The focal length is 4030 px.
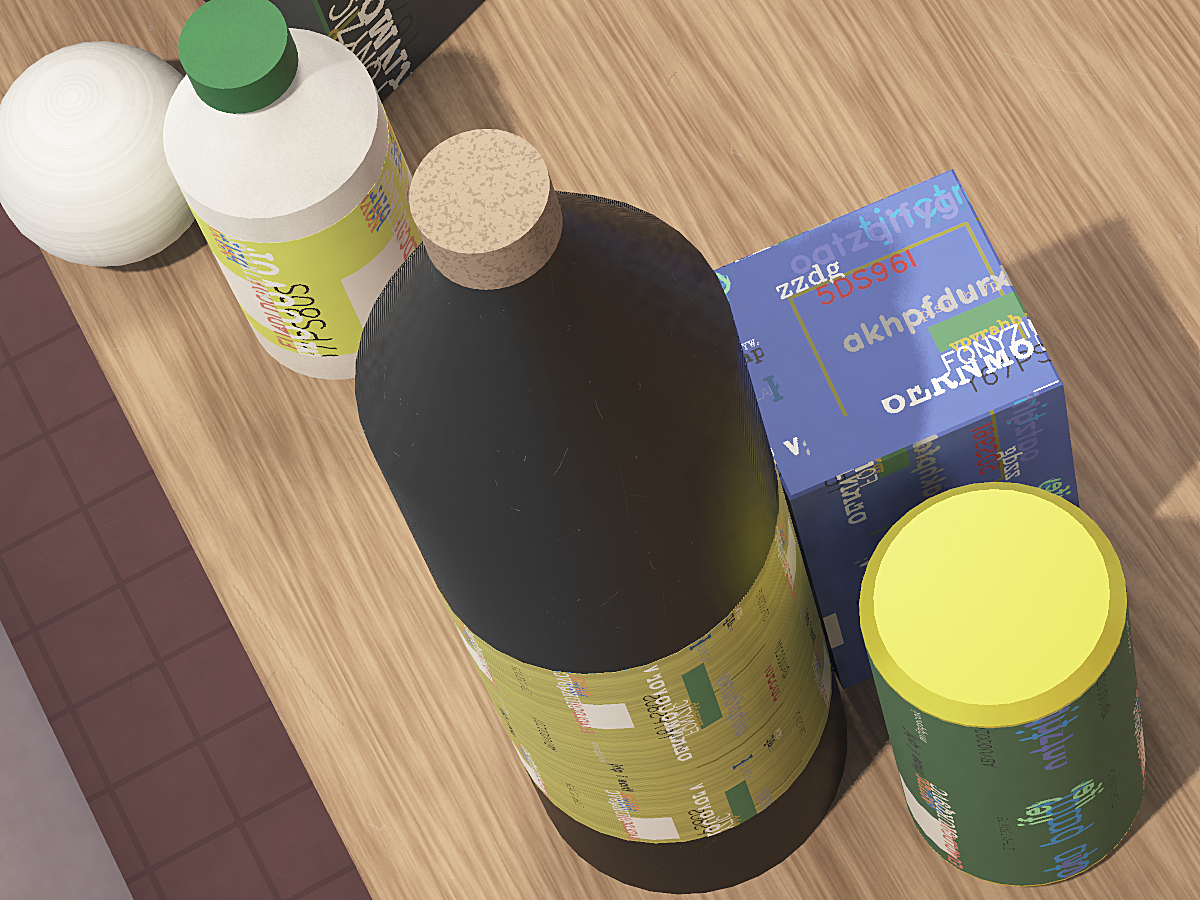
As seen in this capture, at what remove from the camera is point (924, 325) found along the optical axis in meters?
1.02

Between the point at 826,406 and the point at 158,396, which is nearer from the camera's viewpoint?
the point at 826,406

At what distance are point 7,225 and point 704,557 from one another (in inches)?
49.05

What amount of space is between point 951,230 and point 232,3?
20.5 centimetres

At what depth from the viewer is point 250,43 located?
1076 mm

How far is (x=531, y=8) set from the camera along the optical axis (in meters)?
1.24

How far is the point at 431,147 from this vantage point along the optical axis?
3.997ft

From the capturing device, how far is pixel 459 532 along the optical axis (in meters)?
0.90

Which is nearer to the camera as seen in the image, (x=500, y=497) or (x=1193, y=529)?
(x=500, y=497)

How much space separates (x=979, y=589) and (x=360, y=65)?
24.7cm

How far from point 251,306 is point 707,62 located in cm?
16.2

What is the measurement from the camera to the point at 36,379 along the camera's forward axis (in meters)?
2.08

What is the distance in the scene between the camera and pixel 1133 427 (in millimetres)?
1139

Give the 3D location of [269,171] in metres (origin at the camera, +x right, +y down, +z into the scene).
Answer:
(-0.090, -0.076, 1.094)

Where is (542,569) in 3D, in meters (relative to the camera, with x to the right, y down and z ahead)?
(-0.013, 0.027, 0.909)

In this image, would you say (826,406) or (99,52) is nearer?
(826,406)

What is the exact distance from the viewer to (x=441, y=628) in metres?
1.15
